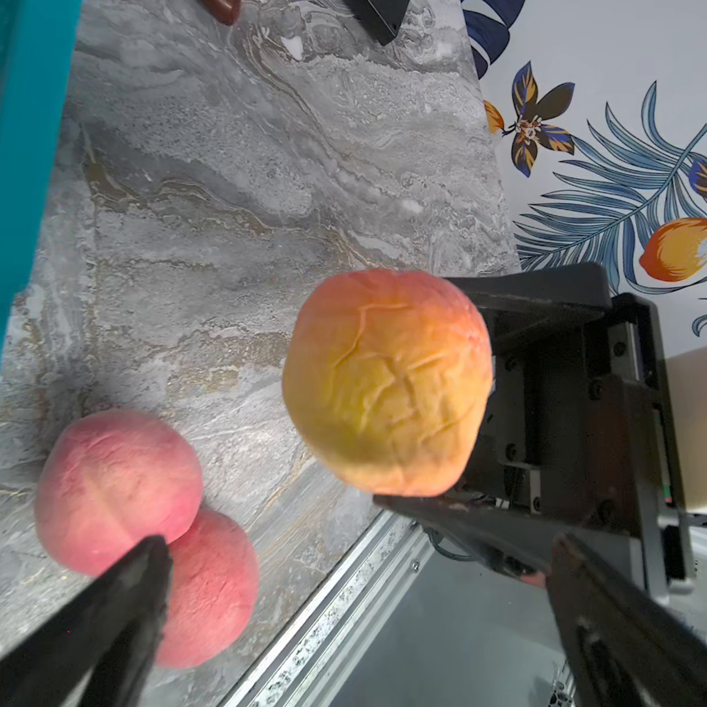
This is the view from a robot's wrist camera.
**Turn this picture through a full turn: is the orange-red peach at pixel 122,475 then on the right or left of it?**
left

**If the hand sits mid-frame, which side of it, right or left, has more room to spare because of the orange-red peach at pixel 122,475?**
right

